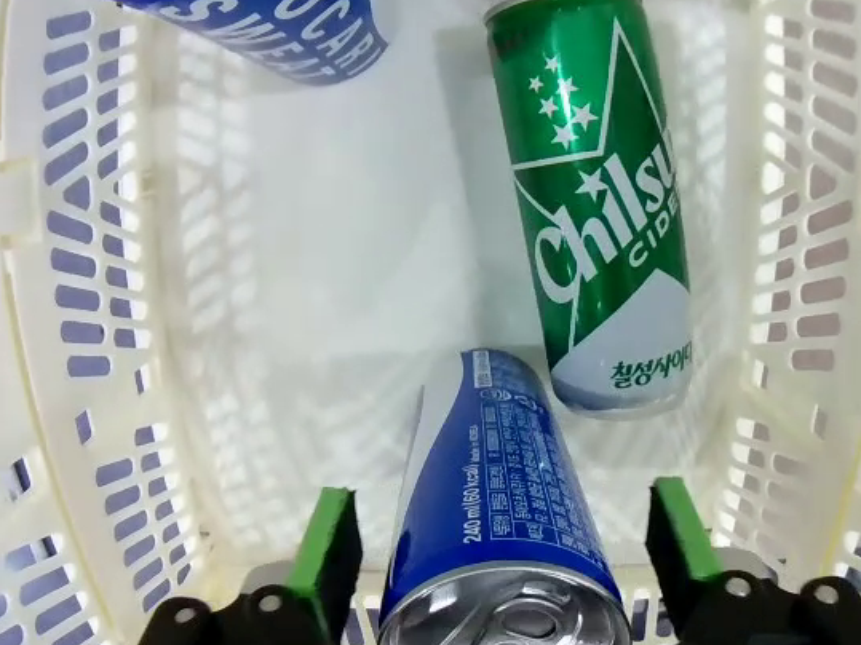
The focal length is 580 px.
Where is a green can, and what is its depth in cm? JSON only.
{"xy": [604, 206], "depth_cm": 14.7}
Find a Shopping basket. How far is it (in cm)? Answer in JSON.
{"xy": [810, 316], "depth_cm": 16.8}
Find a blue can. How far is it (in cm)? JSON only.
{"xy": [492, 548], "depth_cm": 10.3}
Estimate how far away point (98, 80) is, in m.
0.146
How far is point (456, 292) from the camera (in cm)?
21.5
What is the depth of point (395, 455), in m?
0.234
